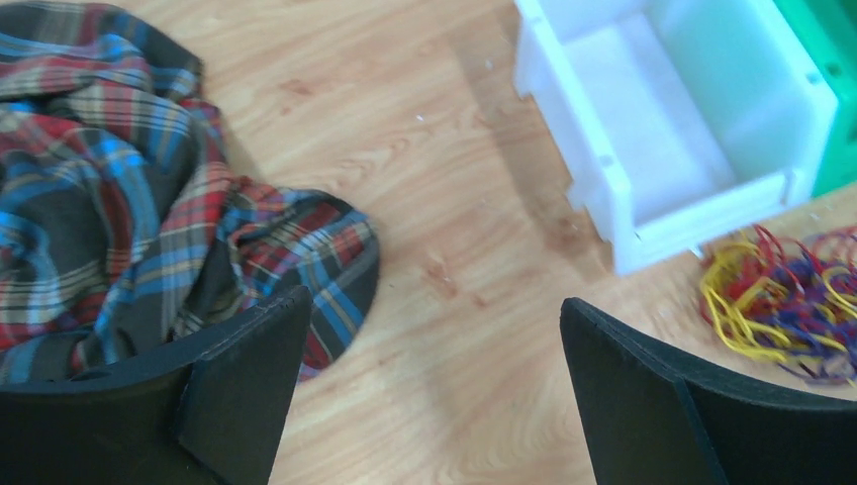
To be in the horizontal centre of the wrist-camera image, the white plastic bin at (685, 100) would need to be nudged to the left.
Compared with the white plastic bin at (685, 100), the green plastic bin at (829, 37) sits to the right in the photo.
